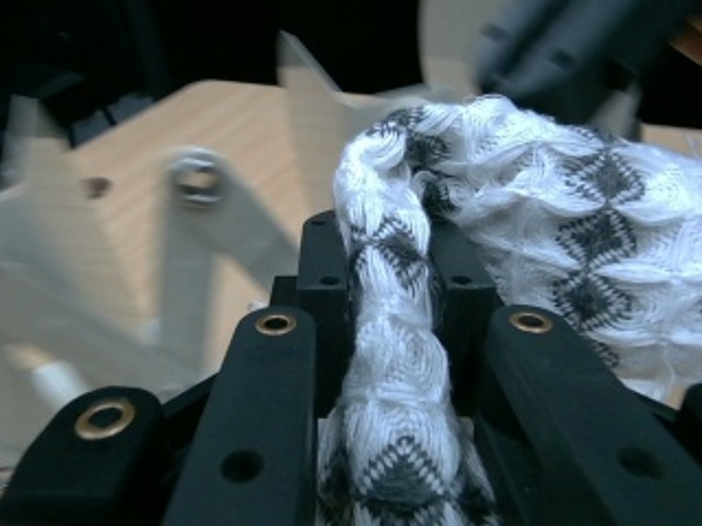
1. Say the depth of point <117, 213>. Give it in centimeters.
Around 37.3 centimeters.
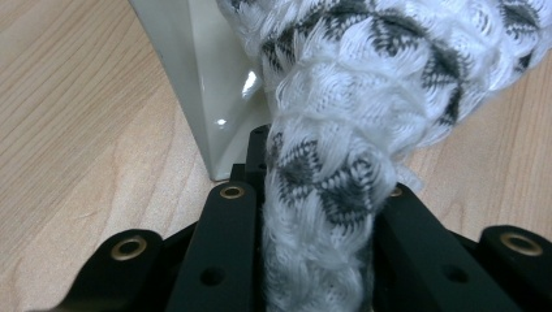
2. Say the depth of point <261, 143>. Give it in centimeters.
Around 9.5 centimeters.
